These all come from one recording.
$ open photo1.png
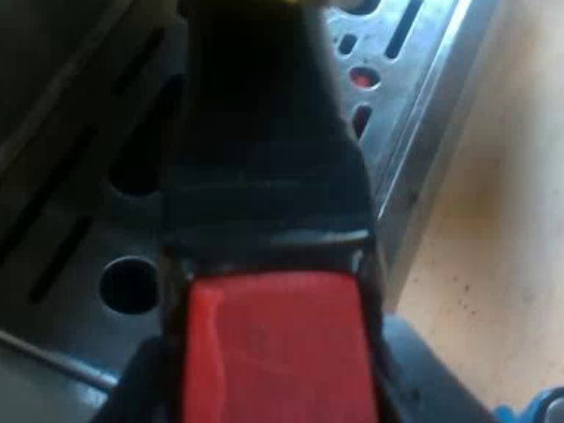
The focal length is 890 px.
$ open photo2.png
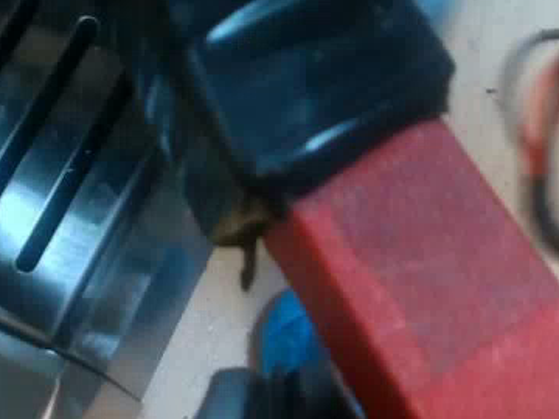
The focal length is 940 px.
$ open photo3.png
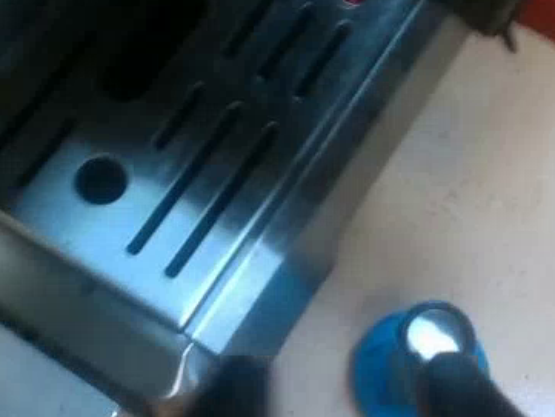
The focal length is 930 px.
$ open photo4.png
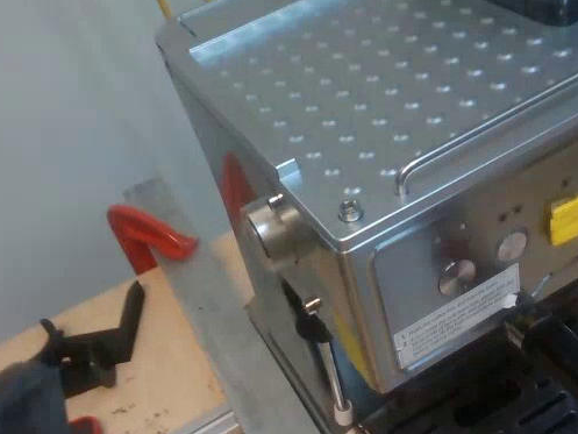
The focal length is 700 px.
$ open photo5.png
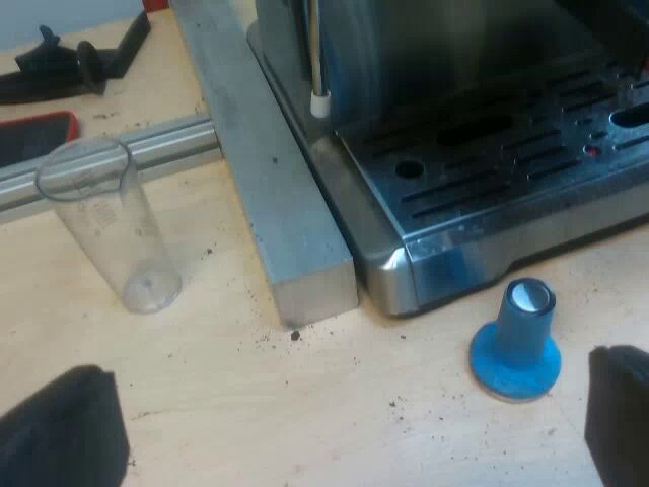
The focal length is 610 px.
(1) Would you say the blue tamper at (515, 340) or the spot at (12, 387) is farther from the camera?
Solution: the spot at (12, 387)
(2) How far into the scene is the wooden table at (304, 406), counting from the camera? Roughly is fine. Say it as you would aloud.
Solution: thirty-five centimetres
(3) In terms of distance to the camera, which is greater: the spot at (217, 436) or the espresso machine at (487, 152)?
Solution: the espresso machine at (487, 152)
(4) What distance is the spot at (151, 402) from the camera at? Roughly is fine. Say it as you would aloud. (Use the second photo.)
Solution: twenty-six centimetres
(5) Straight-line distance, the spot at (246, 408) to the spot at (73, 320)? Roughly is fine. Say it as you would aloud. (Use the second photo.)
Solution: thirteen centimetres
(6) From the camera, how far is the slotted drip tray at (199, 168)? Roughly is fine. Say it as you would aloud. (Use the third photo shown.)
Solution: thirty-two centimetres
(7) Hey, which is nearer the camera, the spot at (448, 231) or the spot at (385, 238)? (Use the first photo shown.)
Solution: the spot at (385, 238)
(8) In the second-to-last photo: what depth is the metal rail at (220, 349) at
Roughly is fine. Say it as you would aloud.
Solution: sixty-one centimetres
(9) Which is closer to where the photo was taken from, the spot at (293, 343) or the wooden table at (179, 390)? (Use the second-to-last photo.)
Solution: the spot at (293, 343)
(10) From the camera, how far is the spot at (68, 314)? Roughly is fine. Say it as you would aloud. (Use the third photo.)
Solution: thirty-one centimetres
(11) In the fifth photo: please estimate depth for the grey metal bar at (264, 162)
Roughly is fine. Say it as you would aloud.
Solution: forty-two centimetres
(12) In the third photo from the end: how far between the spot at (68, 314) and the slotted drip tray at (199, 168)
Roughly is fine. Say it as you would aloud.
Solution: six centimetres
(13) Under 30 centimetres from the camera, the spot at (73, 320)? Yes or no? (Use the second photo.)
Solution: yes
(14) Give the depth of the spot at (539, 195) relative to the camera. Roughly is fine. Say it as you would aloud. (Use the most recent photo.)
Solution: thirty-seven centimetres
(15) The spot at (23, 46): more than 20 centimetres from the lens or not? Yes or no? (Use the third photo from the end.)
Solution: yes
